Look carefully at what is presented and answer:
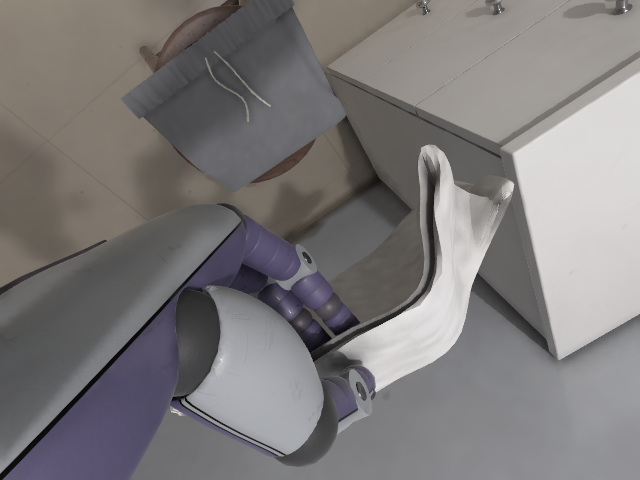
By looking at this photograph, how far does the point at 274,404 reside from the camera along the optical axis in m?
0.09

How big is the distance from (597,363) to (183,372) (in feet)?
2.36

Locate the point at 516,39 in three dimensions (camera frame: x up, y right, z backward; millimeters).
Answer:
(299, 293, -520)

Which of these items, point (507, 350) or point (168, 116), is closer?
point (168, 116)

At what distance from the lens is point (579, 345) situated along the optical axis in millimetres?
591

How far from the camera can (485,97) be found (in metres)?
0.46

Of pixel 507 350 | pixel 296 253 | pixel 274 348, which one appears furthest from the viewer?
pixel 507 350

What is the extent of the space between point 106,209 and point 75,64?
405 mm

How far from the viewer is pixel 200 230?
0.10m

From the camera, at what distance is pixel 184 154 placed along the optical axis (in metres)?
0.62

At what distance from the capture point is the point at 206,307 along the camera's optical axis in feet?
0.27

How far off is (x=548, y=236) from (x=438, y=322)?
328 millimetres

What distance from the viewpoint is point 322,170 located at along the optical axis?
1.20m

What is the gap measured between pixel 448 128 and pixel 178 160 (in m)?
0.84

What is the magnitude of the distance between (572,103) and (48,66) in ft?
3.60

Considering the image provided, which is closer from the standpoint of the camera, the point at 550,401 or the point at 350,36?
the point at 550,401

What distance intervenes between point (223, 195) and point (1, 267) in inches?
28.32

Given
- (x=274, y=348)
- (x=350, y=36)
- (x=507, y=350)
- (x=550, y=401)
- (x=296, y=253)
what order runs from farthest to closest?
(x=350, y=36) → (x=507, y=350) → (x=550, y=401) → (x=296, y=253) → (x=274, y=348)

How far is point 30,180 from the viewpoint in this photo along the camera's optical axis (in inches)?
38.73

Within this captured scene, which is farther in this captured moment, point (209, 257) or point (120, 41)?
point (120, 41)

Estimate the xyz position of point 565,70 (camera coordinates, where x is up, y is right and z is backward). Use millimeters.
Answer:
(200, 289, -410)

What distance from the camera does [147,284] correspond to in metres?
0.07

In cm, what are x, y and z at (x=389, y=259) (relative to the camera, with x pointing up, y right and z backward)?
(-2.0, 7.3, -36.5)
